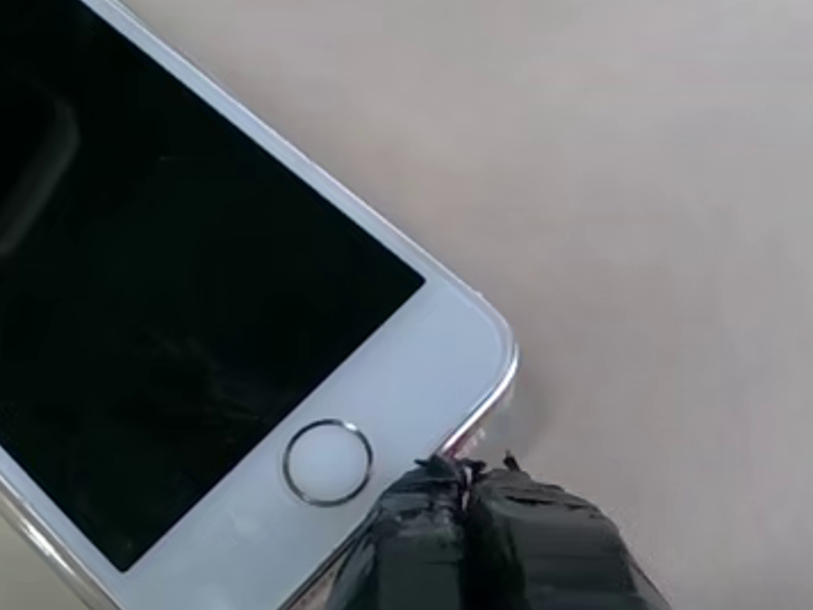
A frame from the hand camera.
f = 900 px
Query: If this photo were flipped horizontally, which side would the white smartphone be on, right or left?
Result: Right.
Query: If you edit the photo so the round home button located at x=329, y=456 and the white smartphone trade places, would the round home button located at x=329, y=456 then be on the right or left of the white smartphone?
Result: Left.
